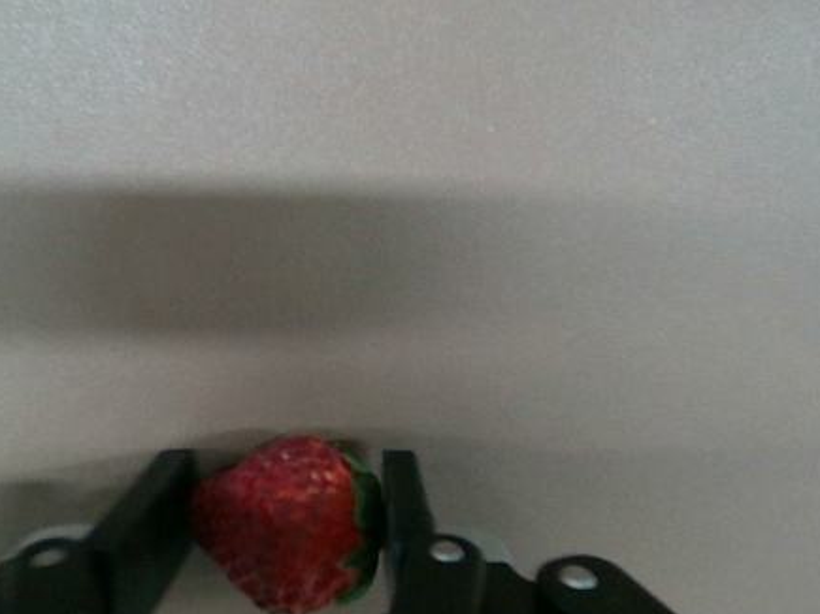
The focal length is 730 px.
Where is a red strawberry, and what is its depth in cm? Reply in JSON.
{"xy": [289, 518], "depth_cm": 13.6}
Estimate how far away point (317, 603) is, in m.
0.140
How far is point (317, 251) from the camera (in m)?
0.154
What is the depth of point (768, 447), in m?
0.183
